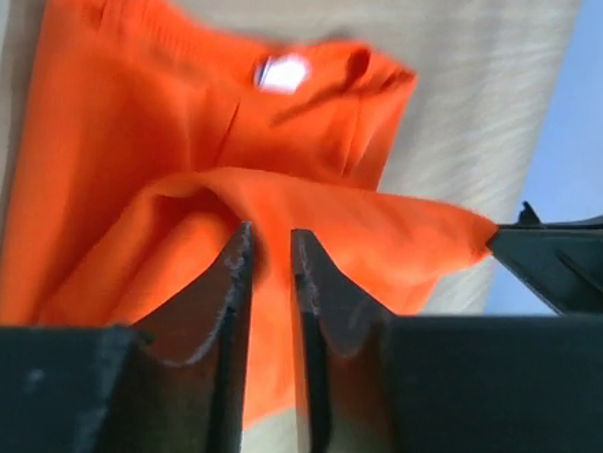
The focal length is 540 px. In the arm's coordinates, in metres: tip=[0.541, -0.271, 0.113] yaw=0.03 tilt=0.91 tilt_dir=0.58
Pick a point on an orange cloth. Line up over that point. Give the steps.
Orange cloth: at (155, 146)
Going straight down, the gripper lands at: (106, 144)
Gap right in the image: about 0.020 m
Gap up in the image: about -0.007 m
Image right, in the arm's axes = (cos(yaw), sin(yaw)) = (cos(0.03), sin(0.03)) = (1.000, 0.030)
Image up, in the arm's axes = (-sin(yaw), cos(yaw)) = (-0.030, 1.000)
Move = gap right * image right + gap up * image up = 0.020 * (1.000, 0.030) + (-0.007) * (-0.030, 1.000) = (0.020, -0.006) m
New position = tip + move = (0.541, -0.271) + (0.020, -0.006) = (0.561, -0.277) m
Length of the move = sqrt(0.020^2 + (-0.006)^2) = 0.021 m
Lined up already (within 0.02 m)? 0.021 >= 0.02, so no
